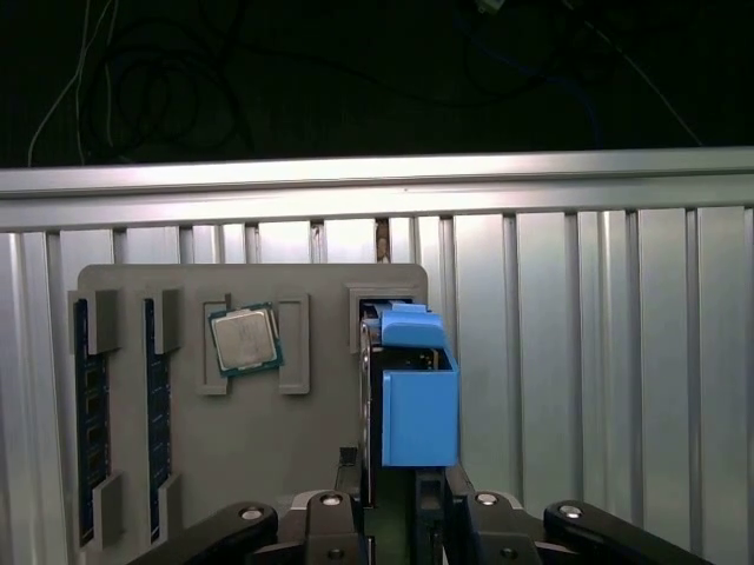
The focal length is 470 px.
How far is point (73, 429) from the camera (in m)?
0.28
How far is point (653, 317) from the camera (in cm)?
29.9
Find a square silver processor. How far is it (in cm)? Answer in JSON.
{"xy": [244, 340], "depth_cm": 26.6}
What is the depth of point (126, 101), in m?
1.07
